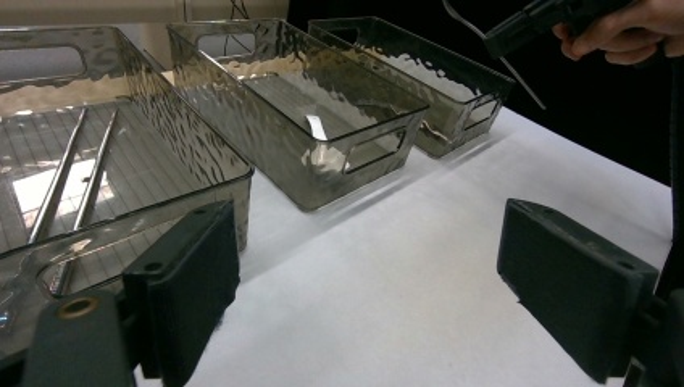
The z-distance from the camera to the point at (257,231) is 28.4 cm.
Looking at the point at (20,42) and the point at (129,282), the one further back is the point at (20,42).
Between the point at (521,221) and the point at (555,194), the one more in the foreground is the point at (521,221).
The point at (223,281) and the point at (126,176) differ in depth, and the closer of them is the point at (223,281).
